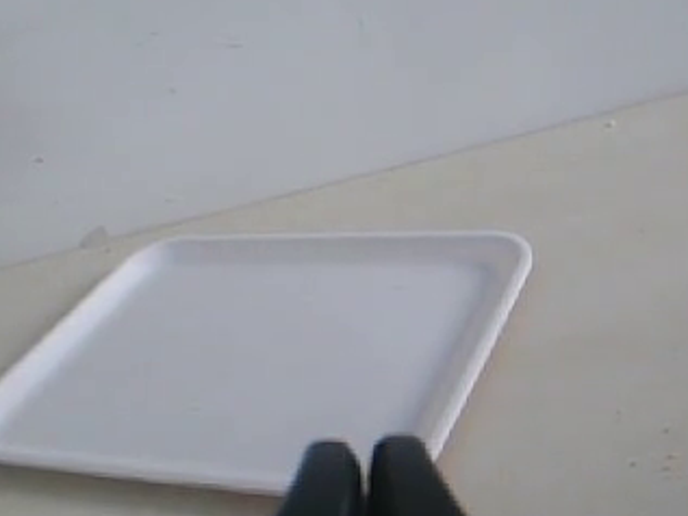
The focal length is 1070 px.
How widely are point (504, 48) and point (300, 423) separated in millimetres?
293

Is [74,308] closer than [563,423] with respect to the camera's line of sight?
No

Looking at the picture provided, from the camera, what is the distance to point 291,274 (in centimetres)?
60.8

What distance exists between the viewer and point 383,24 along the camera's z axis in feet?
2.123

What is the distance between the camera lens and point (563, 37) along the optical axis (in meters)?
0.653

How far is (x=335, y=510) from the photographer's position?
9.7cm

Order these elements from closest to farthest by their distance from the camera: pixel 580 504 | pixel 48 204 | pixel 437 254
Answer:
pixel 580 504 → pixel 437 254 → pixel 48 204

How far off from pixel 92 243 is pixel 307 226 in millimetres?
159

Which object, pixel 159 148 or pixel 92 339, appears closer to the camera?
pixel 92 339

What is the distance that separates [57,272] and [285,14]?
22.4cm

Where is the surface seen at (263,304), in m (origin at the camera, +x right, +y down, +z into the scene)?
(-0.044, 0.025, 0.584)

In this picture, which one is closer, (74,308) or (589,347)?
(589,347)

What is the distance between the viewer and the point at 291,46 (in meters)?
0.654

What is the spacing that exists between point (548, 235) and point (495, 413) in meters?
0.148

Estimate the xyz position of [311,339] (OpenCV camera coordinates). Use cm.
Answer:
(-1.6, 4.1, 54.1)

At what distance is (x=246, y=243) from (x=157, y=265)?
0.198ft

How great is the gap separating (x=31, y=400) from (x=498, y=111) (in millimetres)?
330

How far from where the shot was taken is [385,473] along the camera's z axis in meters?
0.106

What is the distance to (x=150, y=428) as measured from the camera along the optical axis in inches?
20.09

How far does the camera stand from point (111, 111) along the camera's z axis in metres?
0.674

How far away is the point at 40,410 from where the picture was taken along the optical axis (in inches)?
21.76

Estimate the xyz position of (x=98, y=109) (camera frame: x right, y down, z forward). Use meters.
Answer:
(-0.154, -0.093, 0.674)

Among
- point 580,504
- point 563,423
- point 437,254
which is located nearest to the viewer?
point 580,504
